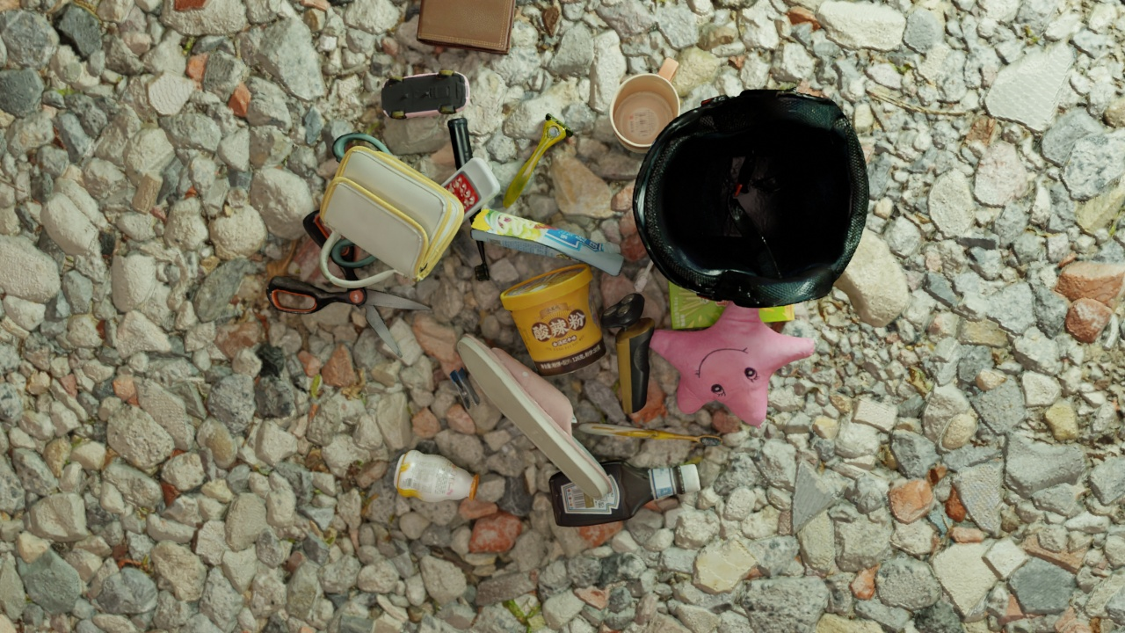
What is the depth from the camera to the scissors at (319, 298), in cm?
108.5
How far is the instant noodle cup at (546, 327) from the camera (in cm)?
102.1
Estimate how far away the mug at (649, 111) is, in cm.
98.4
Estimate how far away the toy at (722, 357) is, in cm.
101.5
